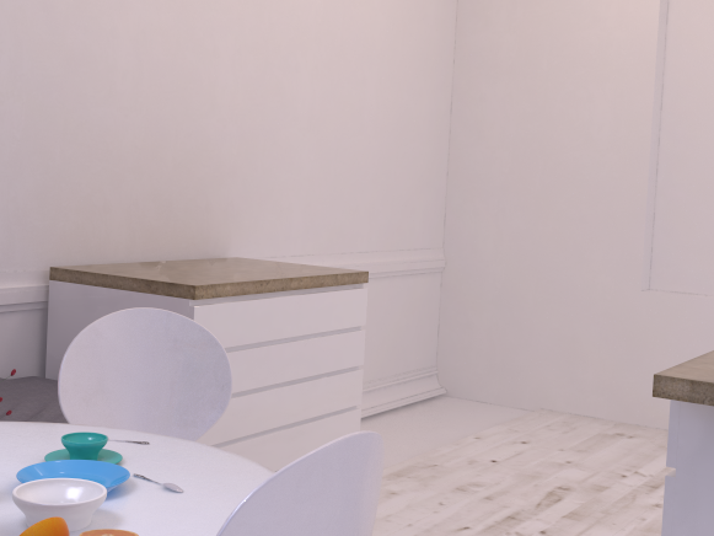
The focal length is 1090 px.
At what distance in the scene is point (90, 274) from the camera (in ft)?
11.9

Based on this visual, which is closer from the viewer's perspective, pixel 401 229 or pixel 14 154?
pixel 14 154

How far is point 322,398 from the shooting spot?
405 cm

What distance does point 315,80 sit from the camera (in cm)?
504

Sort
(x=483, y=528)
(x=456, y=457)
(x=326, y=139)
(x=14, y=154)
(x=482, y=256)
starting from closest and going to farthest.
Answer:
(x=14, y=154) < (x=483, y=528) < (x=456, y=457) < (x=326, y=139) < (x=482, y=256)

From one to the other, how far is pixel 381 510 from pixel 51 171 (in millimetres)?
1694

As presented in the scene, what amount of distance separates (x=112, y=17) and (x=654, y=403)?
340 cm

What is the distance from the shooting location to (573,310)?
232 inches

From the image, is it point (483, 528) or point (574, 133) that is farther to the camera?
point (574, 133)

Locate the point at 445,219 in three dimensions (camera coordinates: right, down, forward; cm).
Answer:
(51, -28, 627)

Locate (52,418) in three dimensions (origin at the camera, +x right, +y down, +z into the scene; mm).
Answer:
(-857, 423, 3055)

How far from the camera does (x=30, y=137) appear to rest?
364cm

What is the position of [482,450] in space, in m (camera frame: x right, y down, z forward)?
(0.57, 0.83, 5.00)

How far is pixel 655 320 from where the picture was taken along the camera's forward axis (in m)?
5.66

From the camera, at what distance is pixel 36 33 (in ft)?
11.9

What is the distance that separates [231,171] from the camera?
180 inches

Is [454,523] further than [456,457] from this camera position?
No

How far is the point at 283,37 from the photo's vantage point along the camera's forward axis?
480 centimetres

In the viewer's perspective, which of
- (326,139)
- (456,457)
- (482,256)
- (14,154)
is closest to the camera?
(14,154)

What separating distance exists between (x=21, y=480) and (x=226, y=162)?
278cm

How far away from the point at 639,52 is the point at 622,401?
181 centimetres

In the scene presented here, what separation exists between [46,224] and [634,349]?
3253mm

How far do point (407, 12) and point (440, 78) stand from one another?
0.51 meters
